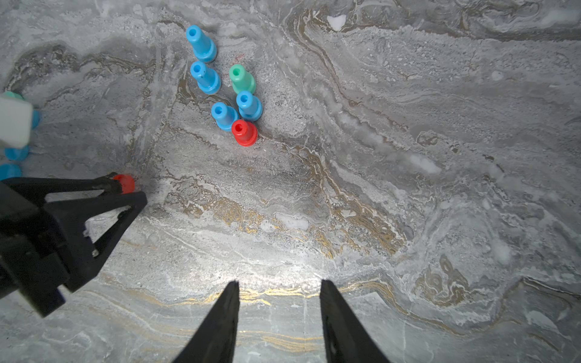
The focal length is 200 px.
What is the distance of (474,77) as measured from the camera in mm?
221

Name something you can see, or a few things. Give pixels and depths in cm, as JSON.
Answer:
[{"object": "red stamp", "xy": [245, 133], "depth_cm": 20.7}, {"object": "green stamp", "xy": [242, 80], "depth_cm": 21.2}]

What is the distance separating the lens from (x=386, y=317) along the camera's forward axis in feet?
0.722

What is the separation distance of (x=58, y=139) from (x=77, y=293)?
7.27 inches

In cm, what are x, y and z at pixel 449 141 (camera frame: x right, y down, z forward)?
(18.2, -3.7, 22.1)

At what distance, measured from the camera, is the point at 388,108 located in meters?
0.228

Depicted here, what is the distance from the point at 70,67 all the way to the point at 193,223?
0.254 m

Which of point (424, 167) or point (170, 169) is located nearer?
point (424, 167)

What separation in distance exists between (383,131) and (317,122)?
0.240 ft

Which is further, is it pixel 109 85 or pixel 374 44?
pixel 109 85

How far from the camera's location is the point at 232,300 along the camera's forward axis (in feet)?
0.273

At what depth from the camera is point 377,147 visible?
22.7cm

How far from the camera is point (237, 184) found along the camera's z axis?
0.790ft

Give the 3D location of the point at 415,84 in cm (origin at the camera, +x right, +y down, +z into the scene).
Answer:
(14.9, -9.6, 22.6)

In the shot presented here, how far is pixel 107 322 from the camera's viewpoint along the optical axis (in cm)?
24.9

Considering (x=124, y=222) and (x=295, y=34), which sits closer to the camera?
(x=124, y=222)

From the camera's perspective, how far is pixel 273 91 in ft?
0.790

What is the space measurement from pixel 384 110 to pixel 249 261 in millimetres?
223
